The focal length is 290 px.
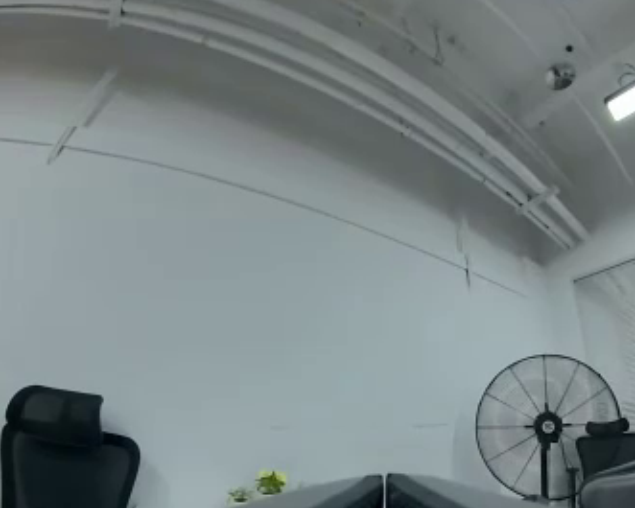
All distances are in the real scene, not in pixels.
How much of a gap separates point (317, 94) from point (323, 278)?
1536mm

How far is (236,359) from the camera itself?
3.632ft

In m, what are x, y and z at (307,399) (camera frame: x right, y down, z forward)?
(-0.061, 0.599, 1.116)

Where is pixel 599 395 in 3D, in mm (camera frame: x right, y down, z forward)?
(1413, 644, 894)

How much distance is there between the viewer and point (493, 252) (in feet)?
7.350

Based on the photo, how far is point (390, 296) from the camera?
5.094 feet

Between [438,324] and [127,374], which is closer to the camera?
[127,374]

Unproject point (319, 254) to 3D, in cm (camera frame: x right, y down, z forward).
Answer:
(0.9, -0.1, 150.2)

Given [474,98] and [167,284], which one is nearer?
[167,284]

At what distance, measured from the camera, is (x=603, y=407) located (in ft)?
2.801

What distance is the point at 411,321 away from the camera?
5.003ft

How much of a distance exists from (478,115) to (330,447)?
284.8 cm

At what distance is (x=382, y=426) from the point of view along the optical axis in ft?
3.802

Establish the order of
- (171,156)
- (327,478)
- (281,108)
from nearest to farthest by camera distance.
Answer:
(327,478), (171,156), (281,108)

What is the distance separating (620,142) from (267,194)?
3.487 meters

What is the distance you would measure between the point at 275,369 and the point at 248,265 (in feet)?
1.539

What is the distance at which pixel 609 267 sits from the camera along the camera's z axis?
1.903 m

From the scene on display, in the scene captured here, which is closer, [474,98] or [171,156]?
[171,156]

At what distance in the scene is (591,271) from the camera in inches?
80.81

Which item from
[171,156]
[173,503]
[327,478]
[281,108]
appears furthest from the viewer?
[281,108]

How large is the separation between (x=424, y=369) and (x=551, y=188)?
1796mm

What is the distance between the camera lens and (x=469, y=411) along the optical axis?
1371 millimetres

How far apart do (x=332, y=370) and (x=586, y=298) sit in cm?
261.7
